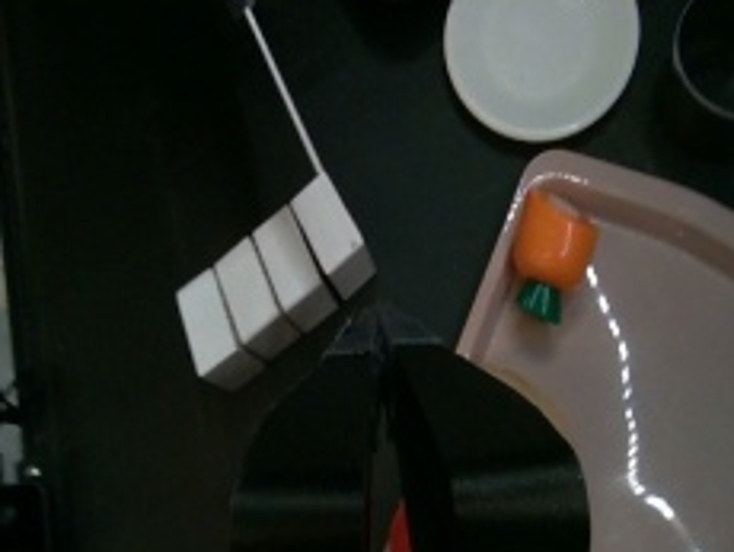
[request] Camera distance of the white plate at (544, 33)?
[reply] Around 27.5 cm
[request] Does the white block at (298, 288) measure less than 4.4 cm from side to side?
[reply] Yes
